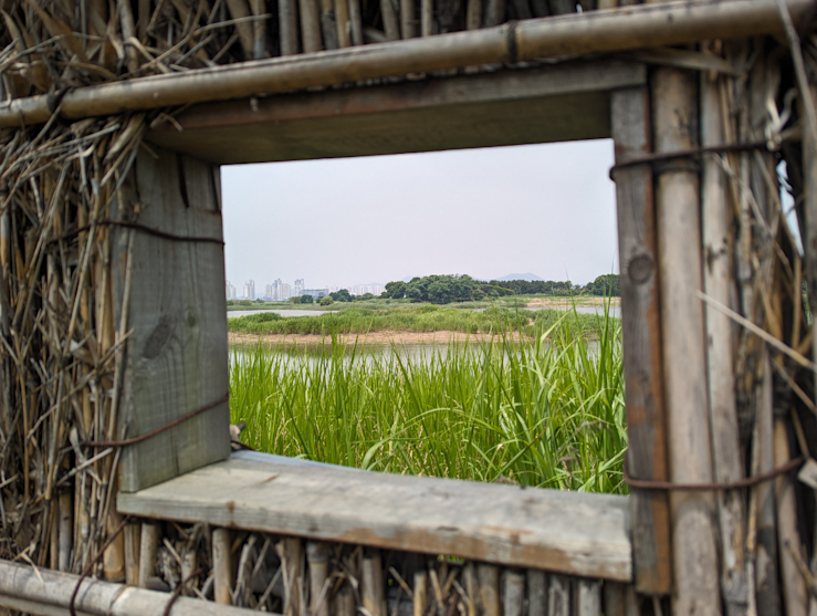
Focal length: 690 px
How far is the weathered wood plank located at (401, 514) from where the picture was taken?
0.656 m

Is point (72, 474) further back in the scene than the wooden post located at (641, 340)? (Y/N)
Y

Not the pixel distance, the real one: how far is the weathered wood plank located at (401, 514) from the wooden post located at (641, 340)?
0.274 m

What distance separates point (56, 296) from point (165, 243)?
0.131 m

